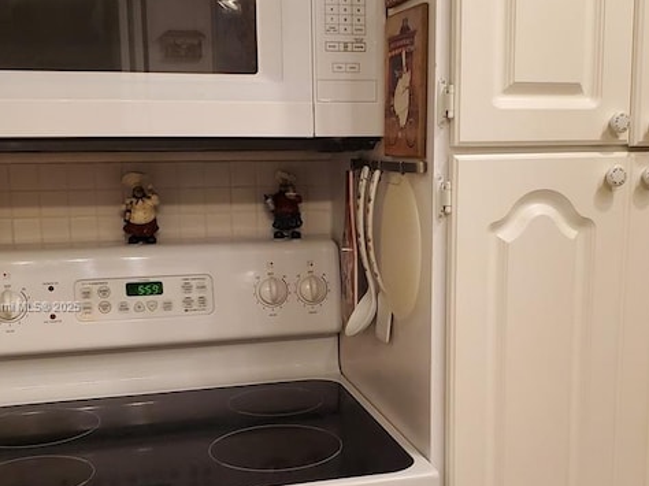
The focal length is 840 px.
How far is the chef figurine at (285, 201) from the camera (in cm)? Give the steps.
Endpoints: (282, 172), (283, 239)
Physical span ≈ 13.1 cm
Span in pixels = √((283 − 282)² + (239 − 172)²) = 67 px
Depth = focal length × physical span ÷ span in pixels = 840 × 13.1 ÷ 67 = 164.2 cm
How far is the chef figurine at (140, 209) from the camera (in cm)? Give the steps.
Endpoints: (140, 175), (139, 244)
Physical span ≈ 12.9 cm
Span in pixels = √((140 − 139)² + (244 − 175)²) = 69 px
Depth = focal length × physical span ÷ span in pixels = 840 × 12.9 ÷ 69 = 157.0 cm
